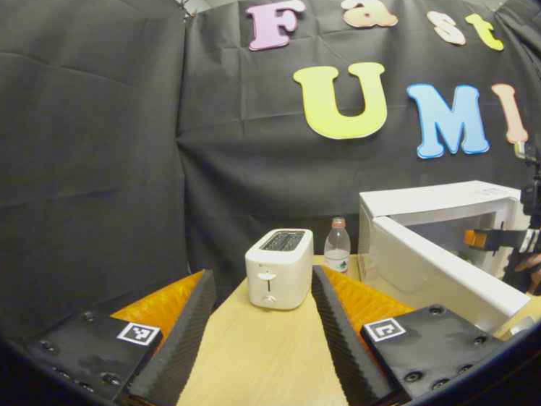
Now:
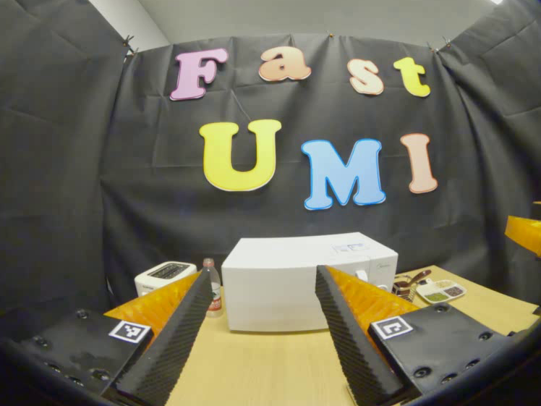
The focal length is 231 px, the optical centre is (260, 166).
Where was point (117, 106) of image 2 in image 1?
[188, 62]
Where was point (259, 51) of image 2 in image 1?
[336, 1]
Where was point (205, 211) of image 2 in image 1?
[309, 166]
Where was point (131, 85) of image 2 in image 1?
[200, 42]
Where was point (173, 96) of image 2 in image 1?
[254, 46]
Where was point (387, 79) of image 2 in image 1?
[465, 31]
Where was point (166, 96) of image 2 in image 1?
[245, 47]
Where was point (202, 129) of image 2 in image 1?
[297, 75]
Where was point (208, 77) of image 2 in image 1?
[289, 26]
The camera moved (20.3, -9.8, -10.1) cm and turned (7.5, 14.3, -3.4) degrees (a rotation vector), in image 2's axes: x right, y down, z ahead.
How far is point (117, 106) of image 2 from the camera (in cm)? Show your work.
Same point in image 1: (188, 62)
Lens distortion: too large to triangulate
Depth by eye: about 99.9 cm
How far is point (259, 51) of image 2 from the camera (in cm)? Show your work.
Same point in image 1: (336, 1)
Lens distortion: too large to triangulate
Depth by eye: about 111.2 cm
